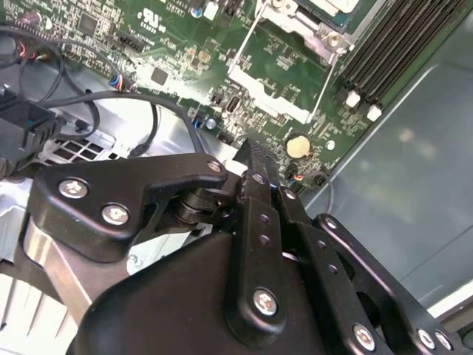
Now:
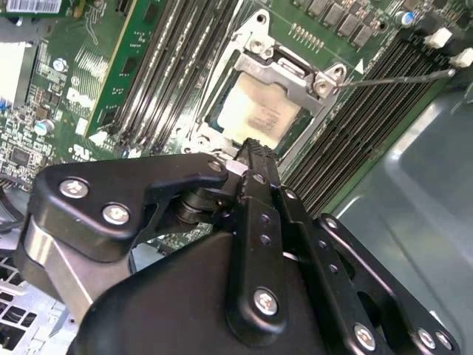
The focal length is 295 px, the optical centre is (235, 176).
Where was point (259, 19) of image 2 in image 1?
out of view
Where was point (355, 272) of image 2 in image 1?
on the gripper
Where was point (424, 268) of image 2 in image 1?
out of view
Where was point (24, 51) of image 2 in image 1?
out of view
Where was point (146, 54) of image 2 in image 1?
out of view
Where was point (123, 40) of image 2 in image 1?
out of view
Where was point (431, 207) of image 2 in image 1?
out of view
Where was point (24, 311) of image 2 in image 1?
hidden
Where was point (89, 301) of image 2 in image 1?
on the gripper
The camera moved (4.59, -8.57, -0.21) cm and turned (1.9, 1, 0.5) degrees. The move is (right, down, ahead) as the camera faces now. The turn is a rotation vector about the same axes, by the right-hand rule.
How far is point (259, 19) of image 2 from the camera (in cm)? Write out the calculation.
In image 1: out of view, so can't triangulate
Depth by eye ≈ 16.6 cm
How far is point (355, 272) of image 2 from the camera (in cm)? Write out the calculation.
In image 1: it moves with the camera, so can't triangulate
Depth by eye ≈ 10.3 cm
